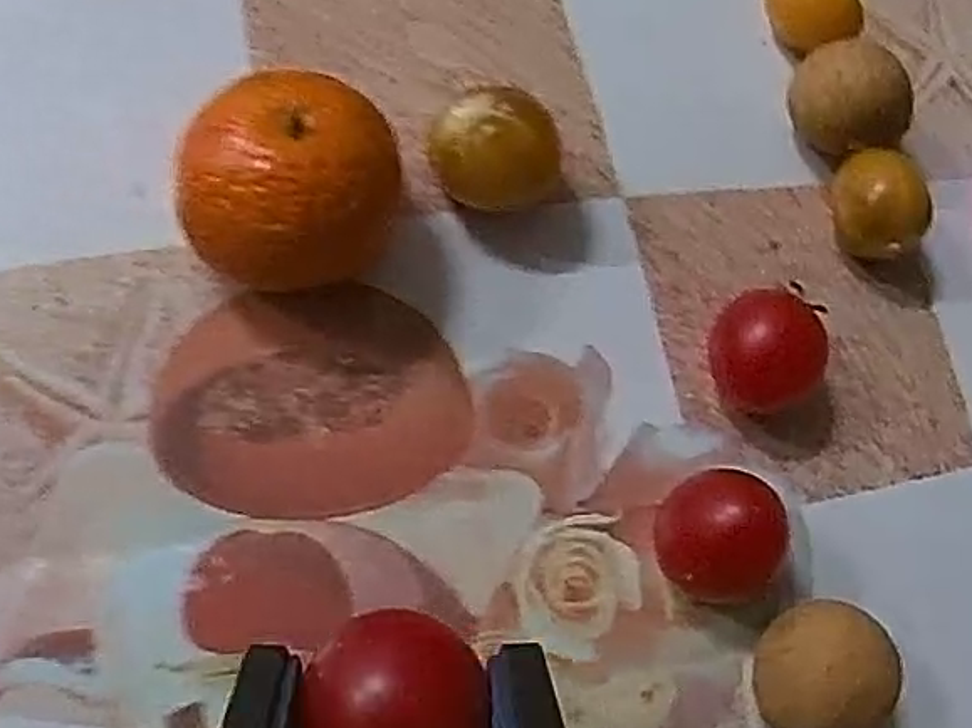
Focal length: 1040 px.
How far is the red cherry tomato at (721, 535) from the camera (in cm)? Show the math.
True span: about 2.1 cm
Edges: (721, 470), (721, 603)
Span in the image = 603 - 470 = 133 px
Distance from the camera = focal length * true span / span in the image = 1040 * 2.1 / 133 = 16.4 cm
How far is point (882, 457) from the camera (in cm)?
18.3
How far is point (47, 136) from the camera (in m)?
0.177
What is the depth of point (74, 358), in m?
0.167
